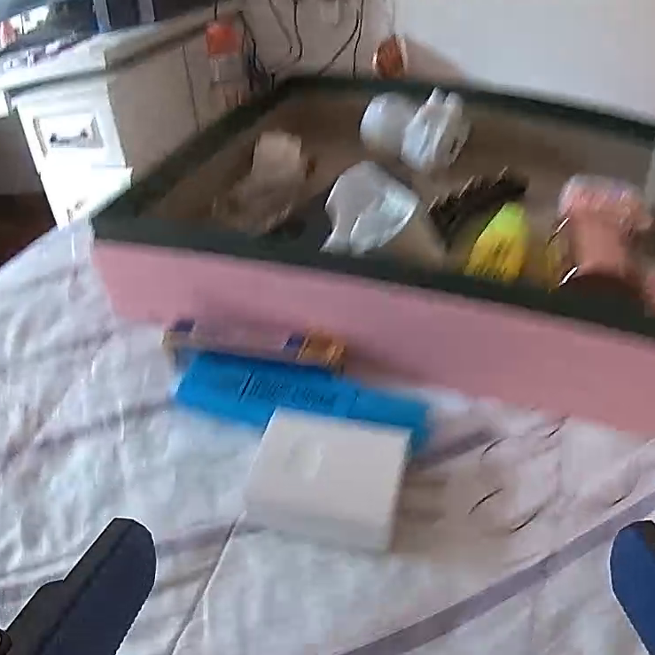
Q: How wide should I open the fingers to get around the white charger @ (327, 478) (inches)? Round it. Answer in a sentence.
A: To grasp the white charger @ (327, 478), the gripper must open about 2 in.
Q: What depth would a depth sensor at the camera report for the white charger @ (327, 478) (inches)? Round it. Answer in a sentence.
A: Looking through the camera, the white charger @ (327, 478) is about 7 in away.
Q: Compare the yellow highlighter @ (500, 250) with the blue case @ (238, 390): which one is closer to the camera? Answer in a sentence.
A: When the yellow highlighter @ (500, 250) and the blue case @ (238, 390) are compared by distance to the camera, the closer is the blue case.
